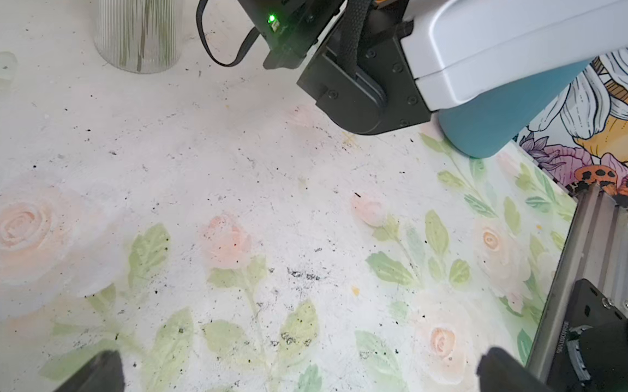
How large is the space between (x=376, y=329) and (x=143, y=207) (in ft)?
0.751

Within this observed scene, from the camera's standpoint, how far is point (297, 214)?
36.9cm

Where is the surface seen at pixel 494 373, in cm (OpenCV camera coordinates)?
(4.5, 4.1, 9.8)

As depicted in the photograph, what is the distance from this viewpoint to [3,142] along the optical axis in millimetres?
292

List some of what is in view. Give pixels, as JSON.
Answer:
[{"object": "clear ribbed vase", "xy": [137, 12]}]

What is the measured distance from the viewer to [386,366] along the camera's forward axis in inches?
13.09

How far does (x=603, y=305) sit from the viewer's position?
0.464 metres

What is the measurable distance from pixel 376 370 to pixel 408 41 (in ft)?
0.832

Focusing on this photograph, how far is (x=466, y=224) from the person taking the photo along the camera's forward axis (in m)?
0.453

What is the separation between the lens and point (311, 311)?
1.078ft

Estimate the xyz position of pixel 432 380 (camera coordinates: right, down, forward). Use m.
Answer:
(0.104, 0.151, 0.343)

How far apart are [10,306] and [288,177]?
0.241 m

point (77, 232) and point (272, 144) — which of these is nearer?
point (77, 232)

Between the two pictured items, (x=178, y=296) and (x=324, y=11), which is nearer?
(x=324, y=11)

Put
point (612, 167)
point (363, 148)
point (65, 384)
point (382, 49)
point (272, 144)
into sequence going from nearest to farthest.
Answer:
point (65, 384) → point (382, 49) → point (272, 144) → point (363, 148) → point (612, 167)

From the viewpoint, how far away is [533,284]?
0.449 meters

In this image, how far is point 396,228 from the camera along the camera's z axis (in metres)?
0.410

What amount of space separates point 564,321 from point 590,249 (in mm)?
147
